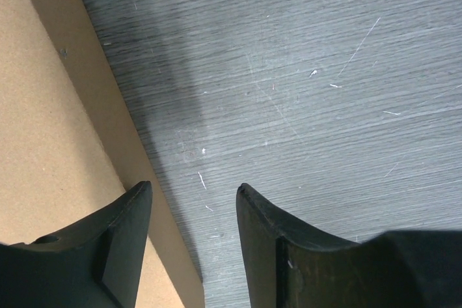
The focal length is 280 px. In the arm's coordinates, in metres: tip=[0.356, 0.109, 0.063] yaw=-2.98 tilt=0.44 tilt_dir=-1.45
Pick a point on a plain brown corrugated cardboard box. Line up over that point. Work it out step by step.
Plain brown corrugated cardboard box: pixel (35, 153)
Spot straight below the gripper: (191, 149)
Gap right in the picture ~ -0.068 m
Gap up in the picture ~ 0.029 m
Picture right, in the arm's axes = (cos(yaw), sin(yaw)) = (cos(-2.98), sin(-2.98)) = (-0.987, -0.161)
Picture up, in the arm's axes = (-sin(yaw), cos(yaw)) = (0.161, -0.987)
Move = gap right * picture right + gap up * picture up = -0.068 * (-0.987, -0.161) + 0.029 * (0.161, -0.987) = (0.072, -0.018) m
Target = tip + move = (0.356, 0.109) + (0.072, -0.018) = (0.428, 0.091) m
Length of the move = sqrt(0.072**2 + (-0.018)**2) = 0.074 m
Lined up before the move (within 0.02 m)? 0.074 >= 0.02, so no
